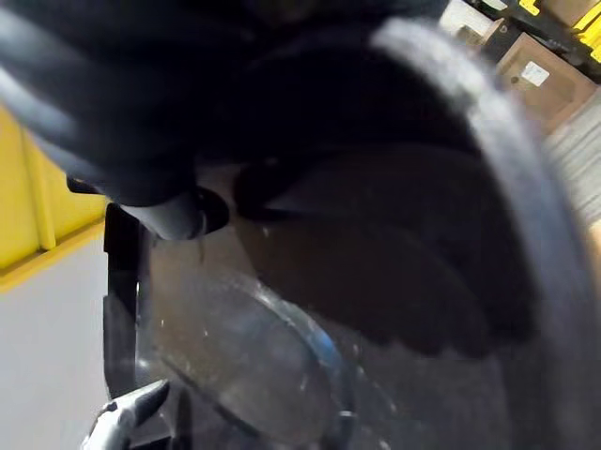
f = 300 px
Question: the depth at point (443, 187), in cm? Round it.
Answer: 7 cm

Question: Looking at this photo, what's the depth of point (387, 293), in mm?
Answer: 82 mm

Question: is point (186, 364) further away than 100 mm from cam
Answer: yes

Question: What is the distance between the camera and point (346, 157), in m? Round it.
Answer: 0.08 m

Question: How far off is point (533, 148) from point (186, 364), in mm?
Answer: 159 mm

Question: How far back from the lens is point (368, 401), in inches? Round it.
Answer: 4 in

